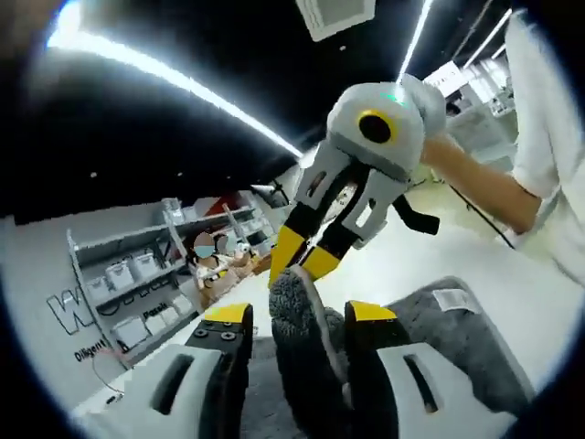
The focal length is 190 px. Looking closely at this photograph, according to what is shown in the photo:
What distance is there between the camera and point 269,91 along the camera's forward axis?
90.45 inches

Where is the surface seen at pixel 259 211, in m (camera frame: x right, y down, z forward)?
(-0.961, -0.202, 4.959)

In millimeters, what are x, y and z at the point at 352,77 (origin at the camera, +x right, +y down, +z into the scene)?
(1050, -2654, 2780)

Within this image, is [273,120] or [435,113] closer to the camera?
[435,113]

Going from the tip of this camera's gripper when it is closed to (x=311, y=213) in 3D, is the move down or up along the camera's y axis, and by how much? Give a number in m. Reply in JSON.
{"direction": "up", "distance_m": 0.055}

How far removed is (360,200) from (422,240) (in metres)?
0.273

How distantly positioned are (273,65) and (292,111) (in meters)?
1.263

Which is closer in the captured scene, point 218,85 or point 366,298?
point 366,298

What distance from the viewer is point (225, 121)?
2431mm

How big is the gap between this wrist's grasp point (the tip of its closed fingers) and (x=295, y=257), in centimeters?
2.9

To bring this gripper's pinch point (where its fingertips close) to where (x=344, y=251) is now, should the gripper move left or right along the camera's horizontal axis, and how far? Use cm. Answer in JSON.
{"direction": "right", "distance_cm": 3.7}

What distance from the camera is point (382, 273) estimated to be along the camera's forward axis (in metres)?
0.316

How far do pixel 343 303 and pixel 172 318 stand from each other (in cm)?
228.8

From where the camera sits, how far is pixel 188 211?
2679 millimetres

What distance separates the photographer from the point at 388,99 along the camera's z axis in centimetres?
9.6

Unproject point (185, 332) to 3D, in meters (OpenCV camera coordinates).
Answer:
(-0.527, 0.535, 0.689)

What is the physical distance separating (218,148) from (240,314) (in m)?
3.324

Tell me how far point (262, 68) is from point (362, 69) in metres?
2.021

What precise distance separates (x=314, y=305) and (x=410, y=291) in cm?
18.5

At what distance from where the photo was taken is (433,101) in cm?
9.4

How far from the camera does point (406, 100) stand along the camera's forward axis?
0.310ft

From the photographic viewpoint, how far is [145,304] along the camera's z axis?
1.779 metres

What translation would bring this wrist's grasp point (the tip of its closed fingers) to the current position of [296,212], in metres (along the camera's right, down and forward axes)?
(0.003, -0.056, 0.024)

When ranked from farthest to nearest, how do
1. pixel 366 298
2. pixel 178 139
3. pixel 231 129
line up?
pixel 231 129 → pixel 178 139 → pixel 366 298

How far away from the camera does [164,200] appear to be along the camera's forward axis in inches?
95.08

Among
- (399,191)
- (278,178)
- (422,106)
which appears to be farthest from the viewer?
(278,178)

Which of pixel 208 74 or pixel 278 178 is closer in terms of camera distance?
pixel 208 74
